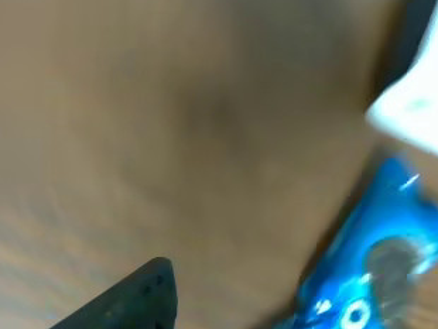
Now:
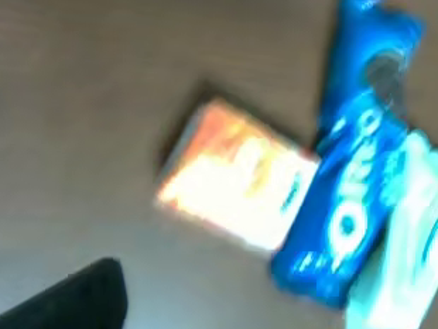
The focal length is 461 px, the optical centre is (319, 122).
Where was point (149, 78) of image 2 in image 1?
[118, 195]
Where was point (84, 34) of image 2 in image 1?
[65, 126]
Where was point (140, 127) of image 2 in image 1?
[83, 252]
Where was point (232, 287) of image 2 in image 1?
out of view
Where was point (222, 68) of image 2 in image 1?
[209, 207]
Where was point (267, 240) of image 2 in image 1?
out of view
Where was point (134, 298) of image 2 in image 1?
out of view
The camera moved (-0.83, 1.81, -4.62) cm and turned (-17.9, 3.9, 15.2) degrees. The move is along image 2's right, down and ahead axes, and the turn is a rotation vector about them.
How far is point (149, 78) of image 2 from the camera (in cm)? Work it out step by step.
Match in image 1: (118, 195)
Lens distortion: small
With the camera's turn undone = (118, 195) rotated by (17.9, -3.9, -15.2) degrees = (91, 107)
Parallax in x = 91 − 149 = -58 px
Pixels from centre = 91 − 319 = -228 px
Depth = (focal length × move right − pixels from centre × move ahead) / parallax = (461 × (-0.83) − (-228) × (-4.62)) / (-58) = (-382.63 − 1053.36) / (-58) = -1435.99 / (-58) = 24.8 cm
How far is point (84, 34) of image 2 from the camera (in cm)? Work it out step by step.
Match in image 1: (65, 126)
Lens distortion: small
With the camera's turn undone = (65, 126) rotated by (17.9, -3.9, -15.2) degrees = (7, 54)
Parallax in x = 7 − 84 = -77 px
Pixels from centre = 7 − 319 = -312 px
Depth = (focal length × move right − pixels from centre × move ahead) / parallax = (461 × (-0.83) − (-312) × (-4.62)) / (-77) = (-382.63 − 1441.44) / (-77) = -1824.07 / (-77) = 23.7 cm
